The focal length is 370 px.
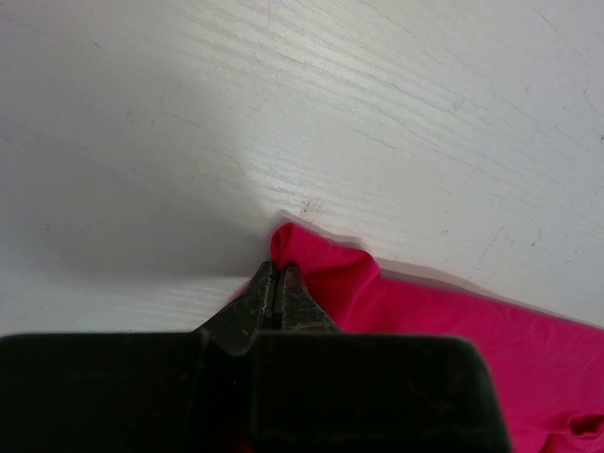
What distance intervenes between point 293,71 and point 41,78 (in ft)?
0.222

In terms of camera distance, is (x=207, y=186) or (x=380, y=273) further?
(x=380, y=273)

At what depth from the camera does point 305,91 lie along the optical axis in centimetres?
11.8

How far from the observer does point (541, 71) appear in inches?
5.60

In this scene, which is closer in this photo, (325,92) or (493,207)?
(325,92)

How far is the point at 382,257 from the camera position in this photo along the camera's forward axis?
170 millimetres

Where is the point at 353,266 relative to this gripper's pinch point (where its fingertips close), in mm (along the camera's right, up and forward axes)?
(31, 1, 11)

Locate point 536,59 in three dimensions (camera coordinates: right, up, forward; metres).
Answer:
(0.092, 0.064, 0.139)

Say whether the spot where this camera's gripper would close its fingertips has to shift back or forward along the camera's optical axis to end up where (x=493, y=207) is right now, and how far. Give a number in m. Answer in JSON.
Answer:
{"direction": "forward", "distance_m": 0.026}

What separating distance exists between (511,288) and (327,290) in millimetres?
130

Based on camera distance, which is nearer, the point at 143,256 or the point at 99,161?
the point at 99,161

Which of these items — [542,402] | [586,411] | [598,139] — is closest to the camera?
[598,139]

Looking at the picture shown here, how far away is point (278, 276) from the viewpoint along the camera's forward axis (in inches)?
5.14

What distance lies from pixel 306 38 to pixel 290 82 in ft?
0.044

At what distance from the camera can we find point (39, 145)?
102mm

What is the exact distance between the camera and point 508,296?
0.736ft

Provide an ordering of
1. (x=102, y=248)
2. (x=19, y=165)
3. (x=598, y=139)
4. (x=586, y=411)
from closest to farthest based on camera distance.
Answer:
(x=19, y=165)
(x=102, y=248)
(x=598, y=139)
(x=586, y=411)

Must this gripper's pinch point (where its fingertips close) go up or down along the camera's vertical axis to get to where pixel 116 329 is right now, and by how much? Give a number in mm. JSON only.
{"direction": "down", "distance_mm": 22}

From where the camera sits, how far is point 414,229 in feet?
0.548

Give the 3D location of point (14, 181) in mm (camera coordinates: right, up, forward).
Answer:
(-80, 14, 105)

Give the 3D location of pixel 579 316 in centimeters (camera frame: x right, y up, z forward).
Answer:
(21.2, -6.4, 27.2)

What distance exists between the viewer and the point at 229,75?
0.108 meters

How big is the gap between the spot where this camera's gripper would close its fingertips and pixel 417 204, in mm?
65

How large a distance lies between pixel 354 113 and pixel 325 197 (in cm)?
3.3

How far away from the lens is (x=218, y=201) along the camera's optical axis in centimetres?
12.9

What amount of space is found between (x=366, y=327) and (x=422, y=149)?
3.50 inches
